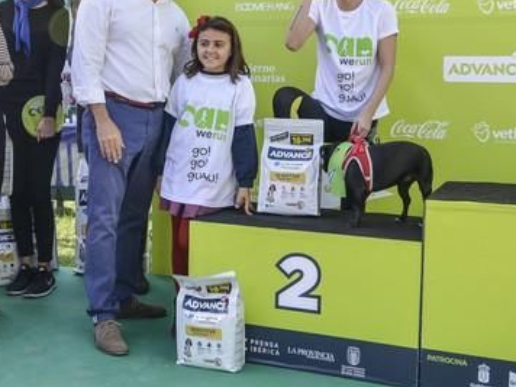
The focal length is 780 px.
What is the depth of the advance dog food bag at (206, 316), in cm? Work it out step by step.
Edges: (227, 271), (226, 372)
Physical size ~ 33.0 cm
Size in pixels = sqrt((227 - 226)**2 + (372 - 271)**2) = 101 px
Distance = focal length * physical size / size in pixels = 780 * 33.0 / 101 = 254.9 cm
